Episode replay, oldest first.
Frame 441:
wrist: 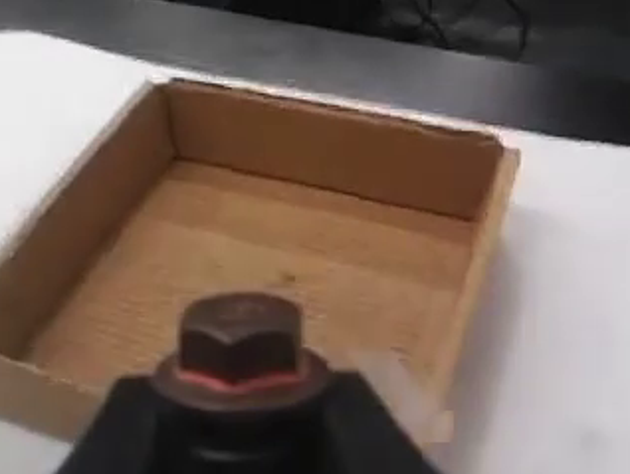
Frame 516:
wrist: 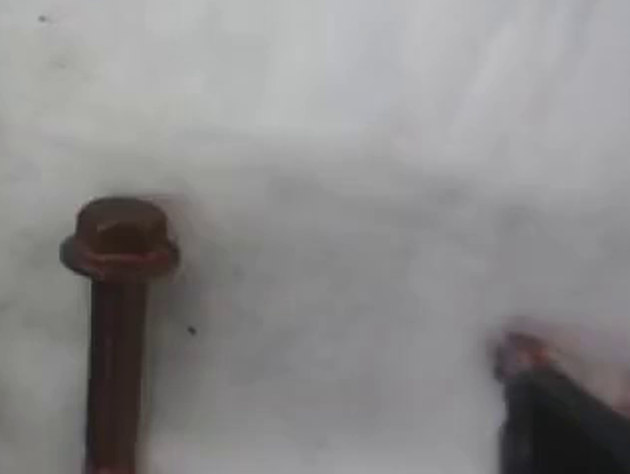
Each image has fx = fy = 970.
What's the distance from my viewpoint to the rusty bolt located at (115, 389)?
17.0 cm from the camera.
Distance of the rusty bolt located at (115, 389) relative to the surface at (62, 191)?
Estimated: 3.7 cm.
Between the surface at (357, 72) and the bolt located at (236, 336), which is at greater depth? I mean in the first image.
Looks like the surface at (357, 72).
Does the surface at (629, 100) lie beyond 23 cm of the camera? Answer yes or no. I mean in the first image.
yes
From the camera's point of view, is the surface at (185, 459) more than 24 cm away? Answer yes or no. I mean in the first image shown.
no
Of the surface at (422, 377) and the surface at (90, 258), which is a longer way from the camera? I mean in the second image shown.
The surface at (422, 377) is farther.
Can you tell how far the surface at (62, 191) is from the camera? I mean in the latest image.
Roughly 17.6 cm from the viewpoint.
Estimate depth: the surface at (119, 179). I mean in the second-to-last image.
Approximately 38.3 cm.
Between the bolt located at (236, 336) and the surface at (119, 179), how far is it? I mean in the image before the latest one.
29.1 cm
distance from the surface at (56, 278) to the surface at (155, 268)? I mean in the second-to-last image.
approx 3.9 cm
